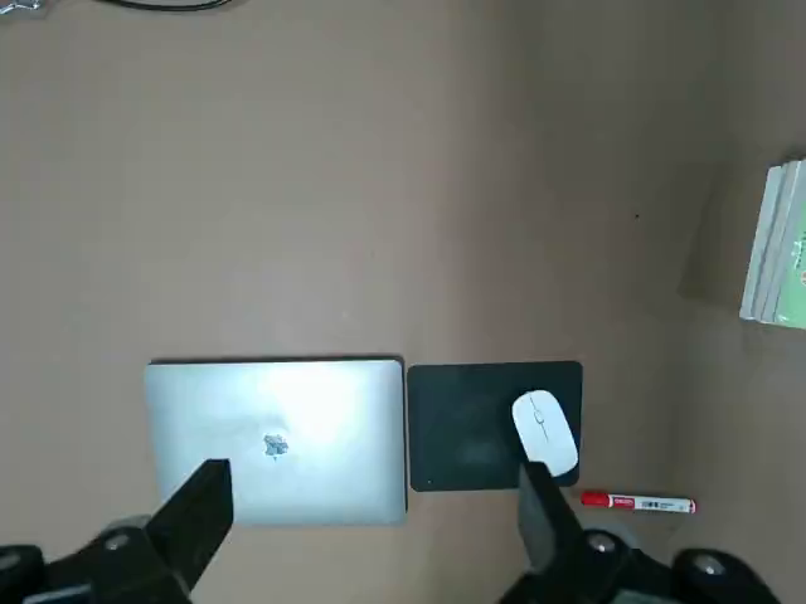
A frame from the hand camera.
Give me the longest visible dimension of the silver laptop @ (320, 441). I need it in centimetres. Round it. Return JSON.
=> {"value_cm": 30}
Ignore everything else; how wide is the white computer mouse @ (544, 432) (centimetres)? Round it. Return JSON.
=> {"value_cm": 6}
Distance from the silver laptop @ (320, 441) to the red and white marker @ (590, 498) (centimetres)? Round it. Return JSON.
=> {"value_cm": 34}
